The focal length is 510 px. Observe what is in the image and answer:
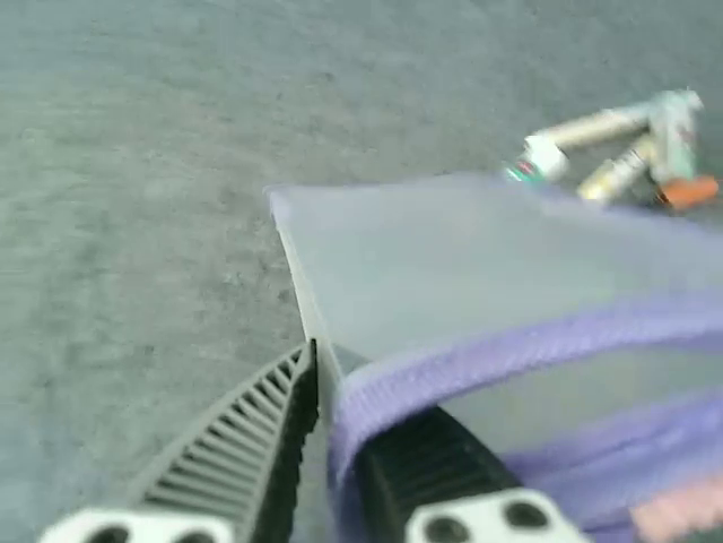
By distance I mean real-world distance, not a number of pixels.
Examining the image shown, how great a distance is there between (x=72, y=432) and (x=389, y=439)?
20.0cm

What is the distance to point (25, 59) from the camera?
1.055 feet

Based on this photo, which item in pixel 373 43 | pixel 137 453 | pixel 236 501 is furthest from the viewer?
pixel 373 43

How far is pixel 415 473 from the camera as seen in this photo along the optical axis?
0.285ft

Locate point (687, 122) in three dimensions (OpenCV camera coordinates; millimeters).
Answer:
(208, -95, 325)

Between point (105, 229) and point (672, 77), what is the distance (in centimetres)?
40.2

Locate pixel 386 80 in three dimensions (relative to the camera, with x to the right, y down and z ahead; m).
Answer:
(0.018, -0.130, 0.348)

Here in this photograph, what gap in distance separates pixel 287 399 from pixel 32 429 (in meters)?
0.19

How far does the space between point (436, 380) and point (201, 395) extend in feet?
0.59

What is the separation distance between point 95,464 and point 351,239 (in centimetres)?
15.6

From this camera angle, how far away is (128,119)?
31.1 cm

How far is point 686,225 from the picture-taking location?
0.31 metres

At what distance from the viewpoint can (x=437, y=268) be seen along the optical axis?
9.10 inches

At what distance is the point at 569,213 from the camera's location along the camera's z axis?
0.970ft

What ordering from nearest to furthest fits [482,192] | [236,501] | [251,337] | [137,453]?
1. [236,501]
2. [137,453]
3. [251,337]
4. [482,192]

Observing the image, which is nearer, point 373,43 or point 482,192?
point 482,192

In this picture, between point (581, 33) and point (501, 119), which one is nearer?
point (501, 119)

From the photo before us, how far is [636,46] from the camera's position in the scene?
0.39m

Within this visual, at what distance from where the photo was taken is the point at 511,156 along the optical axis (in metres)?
0.33

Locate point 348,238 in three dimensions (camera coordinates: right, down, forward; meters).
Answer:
(-0.006, -0.017, 0.253)

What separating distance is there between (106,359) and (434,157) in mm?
219

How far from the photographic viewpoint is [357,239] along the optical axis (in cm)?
25.1

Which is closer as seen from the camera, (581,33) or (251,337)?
(251,337)
